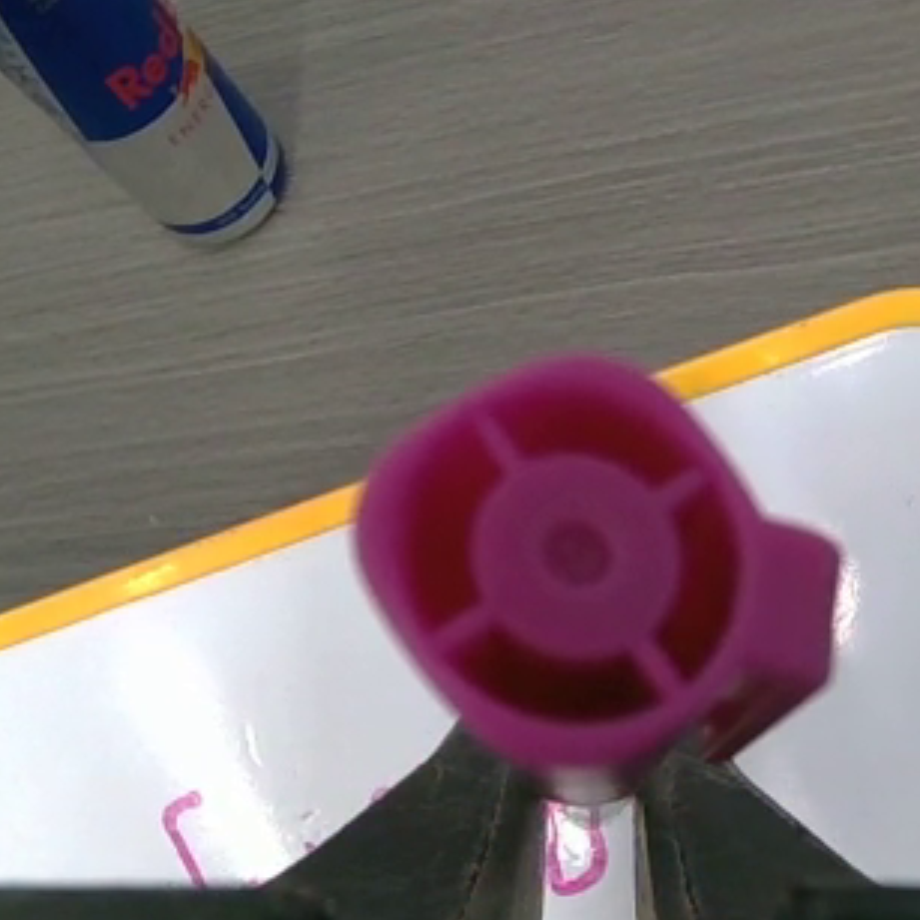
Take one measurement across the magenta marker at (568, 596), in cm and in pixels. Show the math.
True size ≈ 2.1 cm
Opposite edges: (444, 694), (731, 468)
Size in the image = √((731 − 444)² + (694 − 468)²) = 365 px
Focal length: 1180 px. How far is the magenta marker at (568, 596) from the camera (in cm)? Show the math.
Distance = focal length × true size / size in the image = 1180 × 2.1 / 365 = 6.8 cm
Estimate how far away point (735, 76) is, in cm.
39.4
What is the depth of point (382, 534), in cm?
6.8
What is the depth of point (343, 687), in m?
0.184
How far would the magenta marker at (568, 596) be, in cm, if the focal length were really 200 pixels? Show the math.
Distance = focal length × true size / size in the image = 200 × 2.1 / 365 = 1.2 cm
